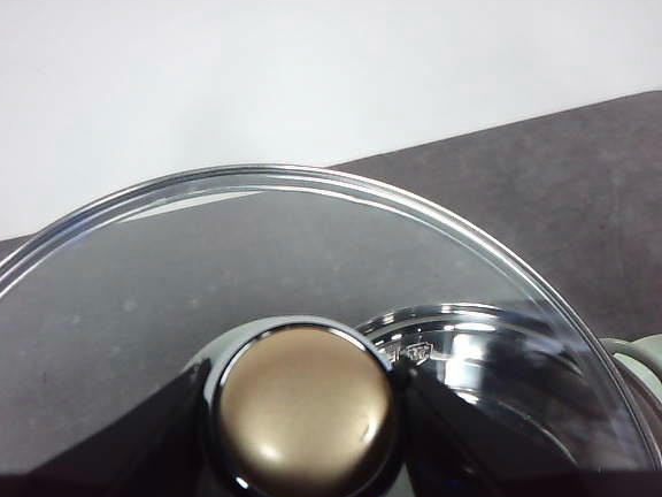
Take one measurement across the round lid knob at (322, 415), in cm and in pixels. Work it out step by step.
Real size ≈ 3.6 cm
Edge pixels: (220, 415), (392, 415)
Apparent size = 392 − 220 = 172 px
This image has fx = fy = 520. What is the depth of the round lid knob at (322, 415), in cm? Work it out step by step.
Depth = focal length × real size / apparent size = 520 × 3.6 / 172 = 10.9 cm
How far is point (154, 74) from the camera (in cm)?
65.9
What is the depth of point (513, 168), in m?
0.80
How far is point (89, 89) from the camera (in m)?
0.65
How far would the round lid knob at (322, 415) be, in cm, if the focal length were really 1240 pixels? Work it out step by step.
Depth = focal length × real size / apparent size = 1240 × 3.6 / 172 = 26.0 cm
